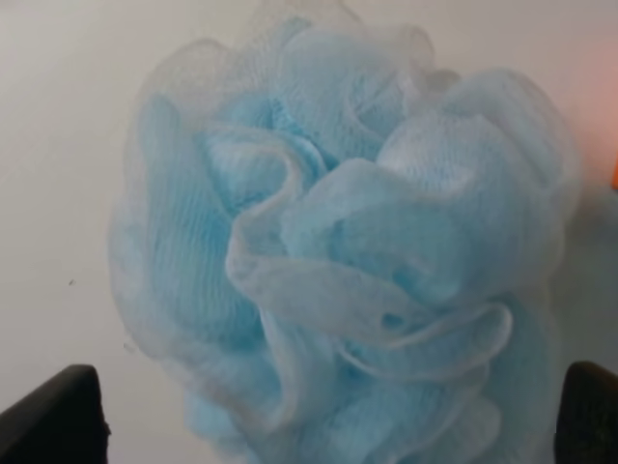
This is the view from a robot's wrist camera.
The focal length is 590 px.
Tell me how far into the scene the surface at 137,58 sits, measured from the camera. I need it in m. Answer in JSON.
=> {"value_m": 0.232}
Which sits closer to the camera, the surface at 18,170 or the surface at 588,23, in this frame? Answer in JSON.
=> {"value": "surface at 588,23"}
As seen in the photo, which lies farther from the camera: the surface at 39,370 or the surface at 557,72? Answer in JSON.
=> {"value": "surface at 39,370"}
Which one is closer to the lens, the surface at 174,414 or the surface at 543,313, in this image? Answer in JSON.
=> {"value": "surface at 543,313"}
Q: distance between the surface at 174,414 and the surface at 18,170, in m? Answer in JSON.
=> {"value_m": 0.123}
